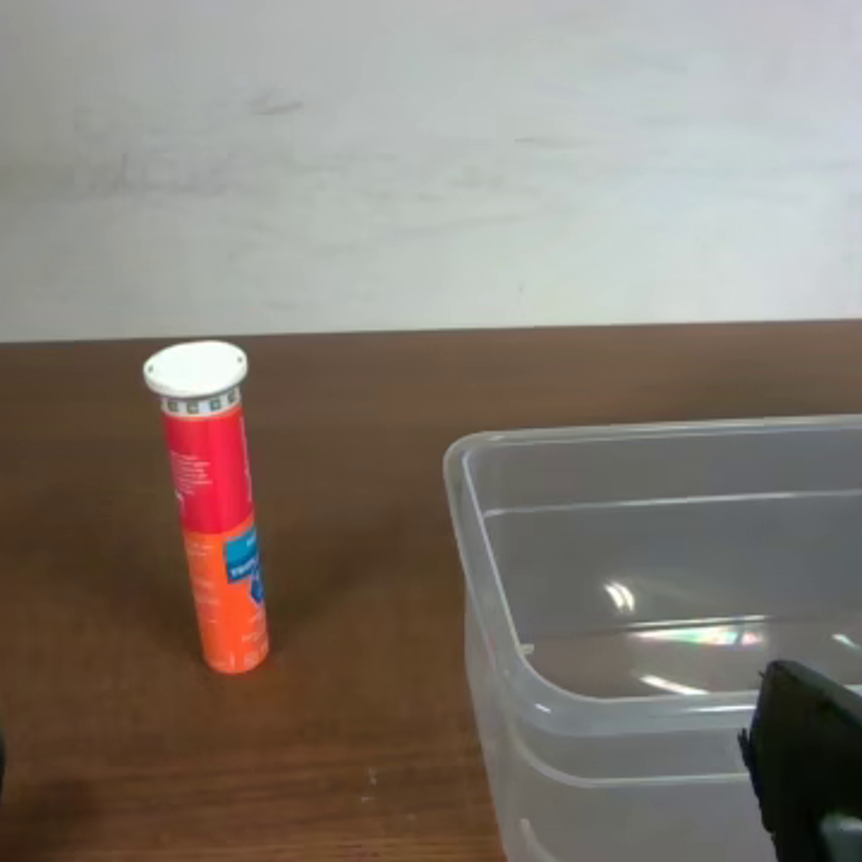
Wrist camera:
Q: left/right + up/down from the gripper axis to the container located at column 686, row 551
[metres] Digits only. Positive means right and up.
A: (0.127, -0.115)
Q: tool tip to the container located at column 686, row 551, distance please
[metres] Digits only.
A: 0.262
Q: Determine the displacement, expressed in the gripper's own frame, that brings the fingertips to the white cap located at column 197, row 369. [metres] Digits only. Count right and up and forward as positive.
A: (-0.062, -0.024, 0.174)
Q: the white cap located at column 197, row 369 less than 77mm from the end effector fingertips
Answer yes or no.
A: No.
